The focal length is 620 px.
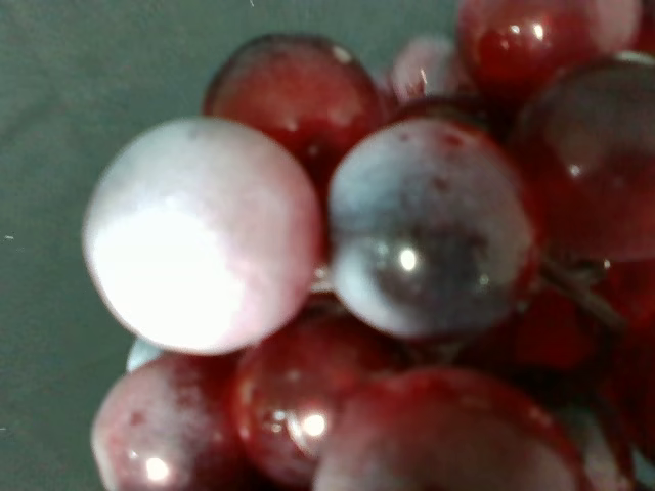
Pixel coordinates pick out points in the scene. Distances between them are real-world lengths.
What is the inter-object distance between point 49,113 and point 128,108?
0.030m

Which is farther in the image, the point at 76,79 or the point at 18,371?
the point at 18,371

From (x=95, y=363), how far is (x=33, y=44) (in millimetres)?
145

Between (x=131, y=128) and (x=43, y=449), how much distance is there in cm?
17.5

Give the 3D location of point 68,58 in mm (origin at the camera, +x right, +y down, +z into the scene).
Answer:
(-102, -73, 241)

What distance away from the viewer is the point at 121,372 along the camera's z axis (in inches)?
11.85

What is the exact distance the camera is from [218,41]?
0.243 meters

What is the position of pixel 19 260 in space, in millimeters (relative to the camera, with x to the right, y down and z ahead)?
(-136, 5, 272)

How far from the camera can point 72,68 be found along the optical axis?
0.795ft

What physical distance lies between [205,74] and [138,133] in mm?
37

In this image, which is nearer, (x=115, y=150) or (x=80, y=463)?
(x=115, y=150)

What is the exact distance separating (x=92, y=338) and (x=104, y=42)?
13.3 cm

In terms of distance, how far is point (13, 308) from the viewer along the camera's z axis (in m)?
0.281

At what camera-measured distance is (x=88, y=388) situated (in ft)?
0.993

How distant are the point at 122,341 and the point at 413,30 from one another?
0.190 m

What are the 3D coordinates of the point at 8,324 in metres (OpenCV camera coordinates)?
(-0.147, 0.034, 0.284)

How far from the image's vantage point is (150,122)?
25.3 cm

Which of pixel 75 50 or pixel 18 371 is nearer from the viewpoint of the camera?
pixel 75 50

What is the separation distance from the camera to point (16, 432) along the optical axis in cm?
31.0

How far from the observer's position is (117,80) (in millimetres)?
246

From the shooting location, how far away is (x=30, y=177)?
25.7 centimetres
